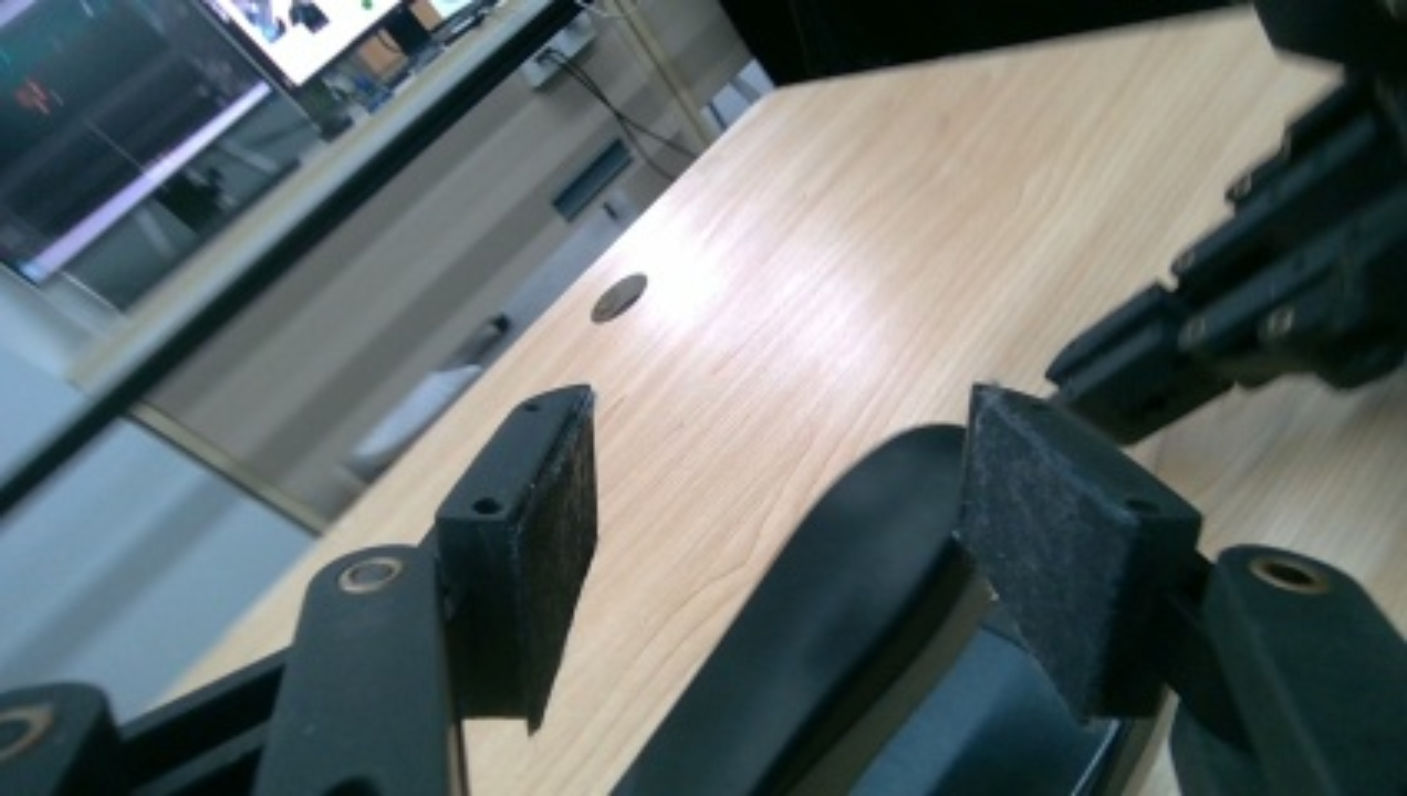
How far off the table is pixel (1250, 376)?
Relative to the table, the height of pixel (1250, 376) is 5.1 centimetres.

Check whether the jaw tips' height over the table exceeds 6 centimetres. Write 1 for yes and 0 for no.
1

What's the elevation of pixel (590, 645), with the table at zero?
Pixel (590, 645) is 0.0 centimetres above the table.

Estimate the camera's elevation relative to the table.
The camera is 20.6 centimetres above the table.

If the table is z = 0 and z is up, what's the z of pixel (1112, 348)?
Pixel (1112, 348) is 5.0 centimetres above the table.

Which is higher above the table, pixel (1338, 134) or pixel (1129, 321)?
The one that's higher is pixel (1338, 134).

